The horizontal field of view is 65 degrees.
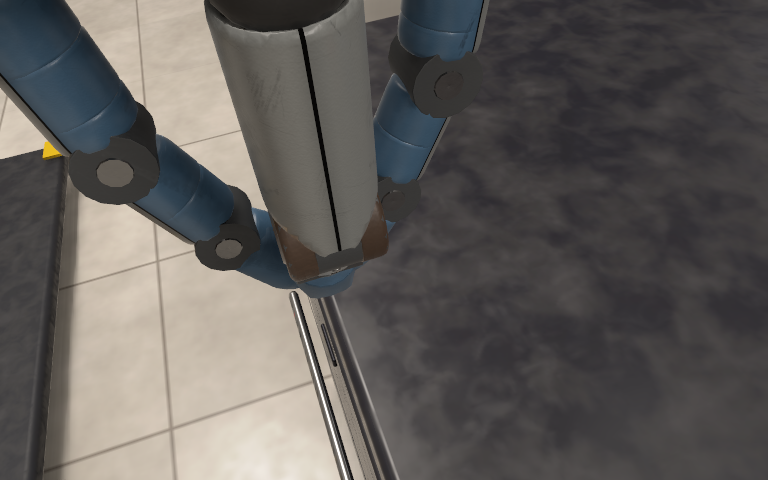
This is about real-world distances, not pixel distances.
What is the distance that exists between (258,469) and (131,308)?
2.195 feet

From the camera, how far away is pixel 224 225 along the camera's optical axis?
17.5 cm

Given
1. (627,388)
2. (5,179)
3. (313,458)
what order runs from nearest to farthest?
1. (627,388)
2. (313,458)
3. (5,179)

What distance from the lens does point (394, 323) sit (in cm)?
50.6

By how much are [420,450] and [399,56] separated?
1.073ft

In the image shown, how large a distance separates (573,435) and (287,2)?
0.412 meters

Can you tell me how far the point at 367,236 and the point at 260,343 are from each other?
60.97 inches

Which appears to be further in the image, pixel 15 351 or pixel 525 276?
pixel 15 351

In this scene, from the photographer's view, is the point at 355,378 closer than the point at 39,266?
Yes

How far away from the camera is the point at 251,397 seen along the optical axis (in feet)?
4.913

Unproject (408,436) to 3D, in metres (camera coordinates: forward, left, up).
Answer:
(0.434, -0.018, -0.143)

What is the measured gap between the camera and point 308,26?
83 mm

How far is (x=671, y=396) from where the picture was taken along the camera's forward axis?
0.438 metres

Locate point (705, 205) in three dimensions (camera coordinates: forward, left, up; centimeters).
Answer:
(57.2, -30.8, 3.3)

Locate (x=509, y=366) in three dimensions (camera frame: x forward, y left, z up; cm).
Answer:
(46.8, -9.8, -9.9)

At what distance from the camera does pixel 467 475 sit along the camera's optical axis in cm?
41.1

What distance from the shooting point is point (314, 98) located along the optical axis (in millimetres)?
91

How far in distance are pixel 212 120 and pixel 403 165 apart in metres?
2.374

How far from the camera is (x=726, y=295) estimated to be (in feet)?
1.629

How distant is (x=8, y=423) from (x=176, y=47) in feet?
6.720

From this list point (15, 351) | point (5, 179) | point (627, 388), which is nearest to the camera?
point (627, 388)

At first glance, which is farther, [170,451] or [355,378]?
[170,451]

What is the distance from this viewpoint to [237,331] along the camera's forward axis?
1.647 m
